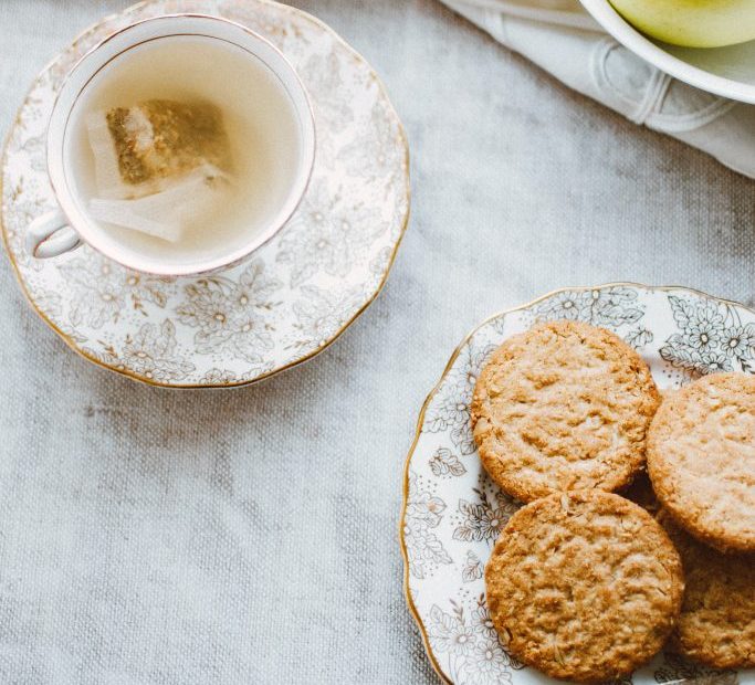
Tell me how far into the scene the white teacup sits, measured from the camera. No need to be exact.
453 millimeters.

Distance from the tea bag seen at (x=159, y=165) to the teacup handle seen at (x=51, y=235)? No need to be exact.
47 millimeters.

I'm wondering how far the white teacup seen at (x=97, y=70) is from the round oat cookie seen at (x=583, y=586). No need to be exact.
244 millimeters.

